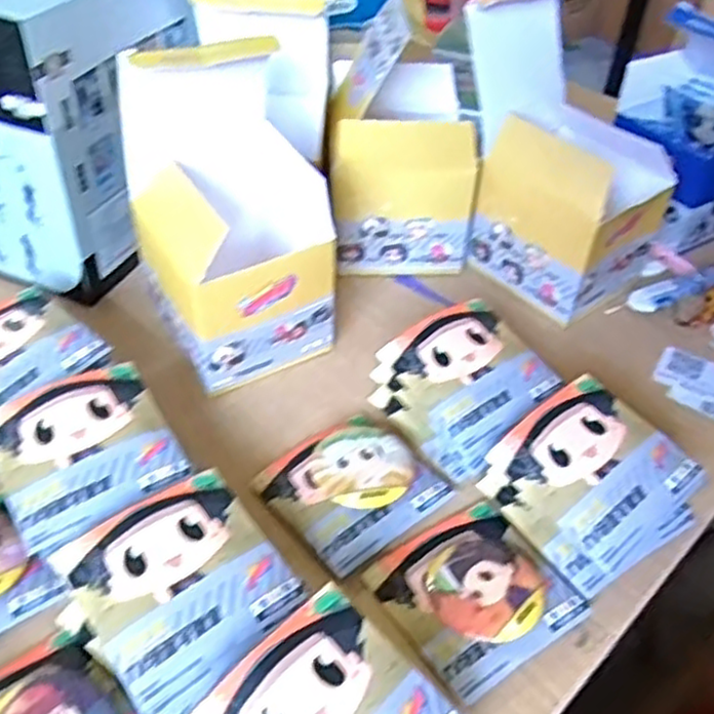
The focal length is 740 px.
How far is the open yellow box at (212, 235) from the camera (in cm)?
44.5
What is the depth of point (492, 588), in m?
0.362
